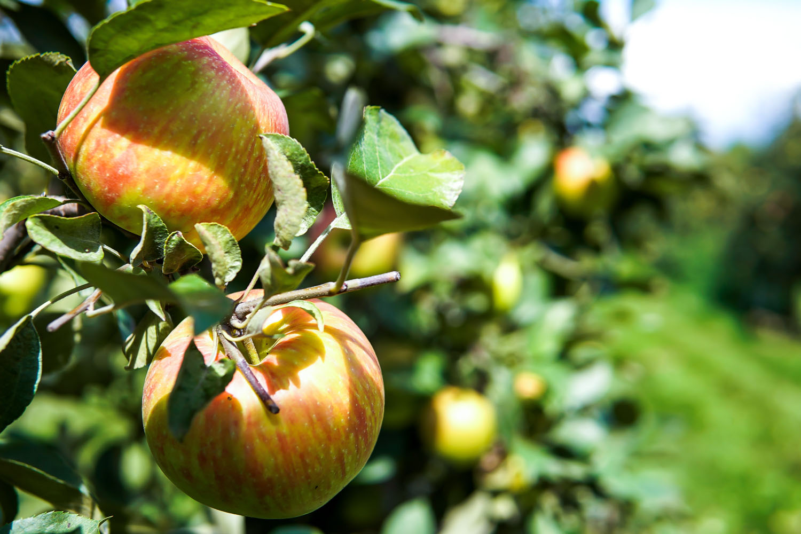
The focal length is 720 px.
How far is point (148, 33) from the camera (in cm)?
23.2
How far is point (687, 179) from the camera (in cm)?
70.8
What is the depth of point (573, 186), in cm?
71.3
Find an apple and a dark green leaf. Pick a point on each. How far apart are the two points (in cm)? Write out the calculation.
Apple: pixel (262, 439), depth ≈ 23.9 cm
Dark green leaf: pixel (383, 209), depth ≈ 20.5 cm
Difference across the image ≈ 8.4 cm
Depth difference = 23.9 - 20.5 = 3.4 cm
Total distance = √(difference across the image² + depth difference²) = √(8.4² + 3.4²) = 9.1 cm
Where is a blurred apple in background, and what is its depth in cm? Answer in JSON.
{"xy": [460, 424], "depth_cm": 68.3}
